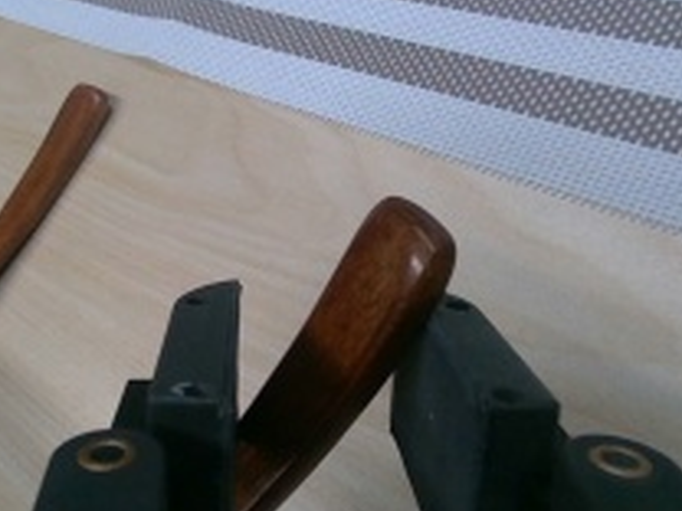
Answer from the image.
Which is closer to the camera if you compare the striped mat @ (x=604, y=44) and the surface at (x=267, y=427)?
That's the surface at (x=267, y=427).
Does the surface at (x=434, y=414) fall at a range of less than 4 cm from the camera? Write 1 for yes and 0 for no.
0
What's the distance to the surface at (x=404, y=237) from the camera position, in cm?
8.8 cm, roughly.
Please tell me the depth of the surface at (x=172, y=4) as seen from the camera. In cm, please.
Roughly 22.2 cm.
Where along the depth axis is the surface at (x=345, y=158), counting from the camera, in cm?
That's 17.5 cm.
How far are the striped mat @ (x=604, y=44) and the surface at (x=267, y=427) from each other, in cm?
Just about 11.8 cm.
